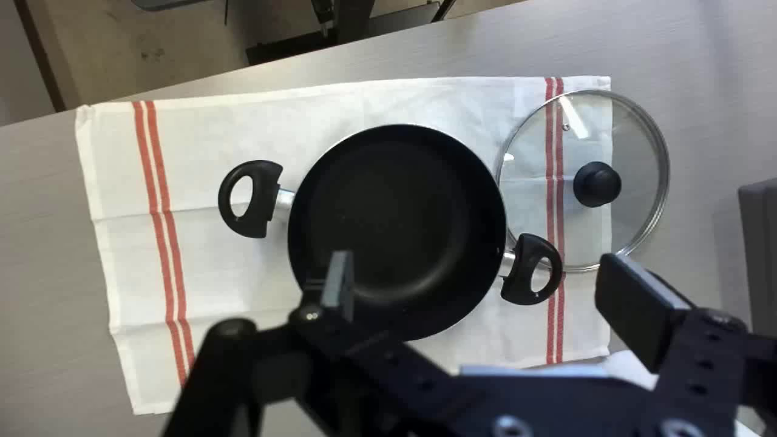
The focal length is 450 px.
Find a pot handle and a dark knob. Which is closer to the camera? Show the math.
Pot handle: at (263, 170), depth: about 47.6 cm
Dark knob: at (597, 179), depth: about 58.5 cm
Comparison: 47.6 < 58.5
Closer: pot handle
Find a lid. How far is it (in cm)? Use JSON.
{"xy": [584, 159], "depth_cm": 60.9}
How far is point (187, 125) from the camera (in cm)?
55.0
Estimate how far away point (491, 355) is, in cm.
64.1
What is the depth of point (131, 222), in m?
0.558
